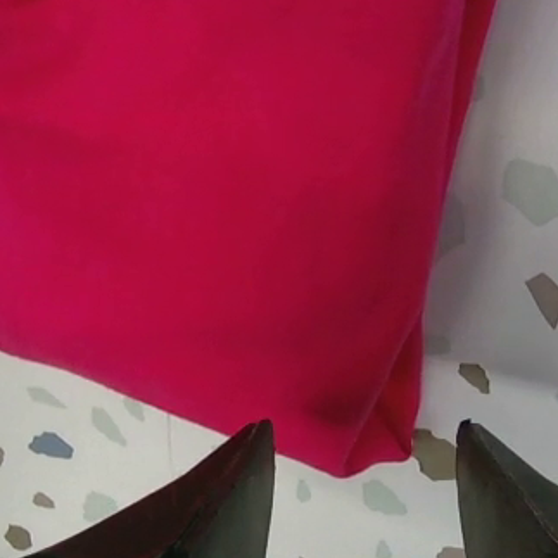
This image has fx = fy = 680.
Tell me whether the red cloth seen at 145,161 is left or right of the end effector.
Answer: In the photo, the red cloth seen at 145,161 is found to the left of the gripper.
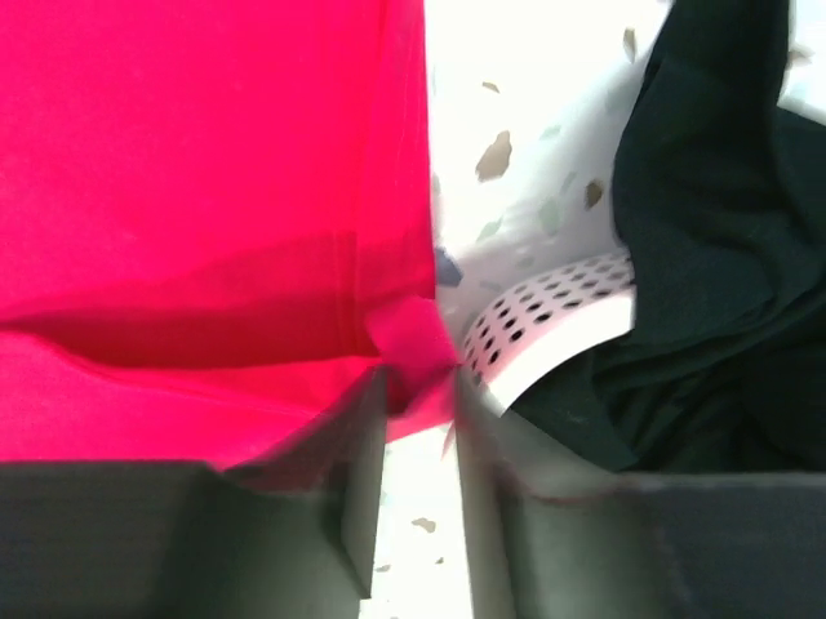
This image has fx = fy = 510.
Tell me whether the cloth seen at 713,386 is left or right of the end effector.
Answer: In the photo, the cloth seen at 713,386 is found to the right of the gripper.
